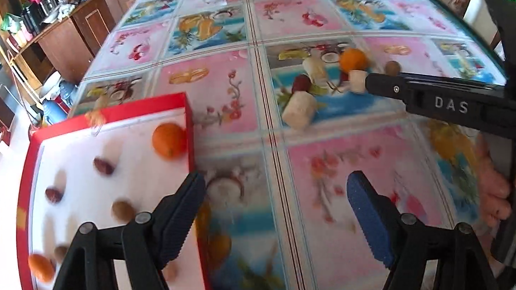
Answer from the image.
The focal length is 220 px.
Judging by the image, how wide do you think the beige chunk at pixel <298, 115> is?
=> Best guess: 1.0 inches.
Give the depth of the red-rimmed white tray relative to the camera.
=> The depth is 8.1 inches.
